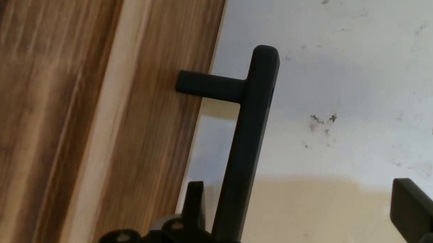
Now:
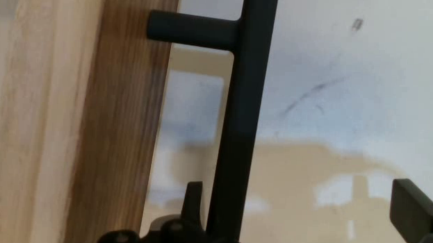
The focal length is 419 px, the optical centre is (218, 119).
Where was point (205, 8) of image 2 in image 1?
out of view
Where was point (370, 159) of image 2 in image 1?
out of view
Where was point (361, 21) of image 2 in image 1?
out of view
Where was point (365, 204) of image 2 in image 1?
out of view
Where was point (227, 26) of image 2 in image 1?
moved
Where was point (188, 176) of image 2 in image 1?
out of view
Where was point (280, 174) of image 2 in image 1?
out of view
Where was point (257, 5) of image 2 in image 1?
moved
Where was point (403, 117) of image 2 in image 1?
out of view
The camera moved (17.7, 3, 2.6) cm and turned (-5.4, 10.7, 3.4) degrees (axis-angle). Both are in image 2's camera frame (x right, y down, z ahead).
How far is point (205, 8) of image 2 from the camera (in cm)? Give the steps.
Same point in image 1: out of view, so can't triangulate
Estimated depth: about 25.6 cm
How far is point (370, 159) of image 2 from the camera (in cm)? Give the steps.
Same point in image 1: out of view, so can't triangulate
Estimated depth: about 24.1 cm
